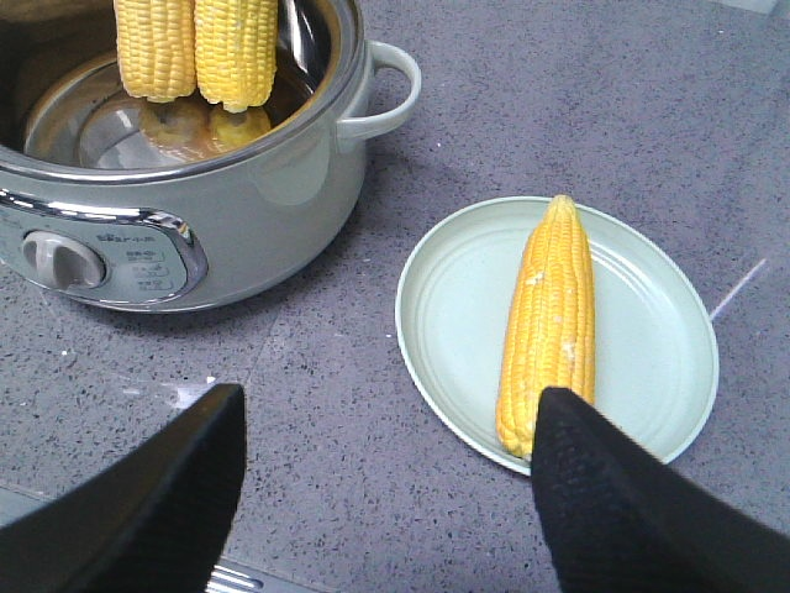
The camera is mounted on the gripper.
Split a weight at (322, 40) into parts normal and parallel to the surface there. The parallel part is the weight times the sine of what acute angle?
79 deg.
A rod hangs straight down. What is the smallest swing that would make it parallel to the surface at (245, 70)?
19 deg.
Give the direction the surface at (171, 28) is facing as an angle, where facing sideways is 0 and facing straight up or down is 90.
33 deg.
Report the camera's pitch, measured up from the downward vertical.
32 deg.
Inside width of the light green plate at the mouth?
185 mm.
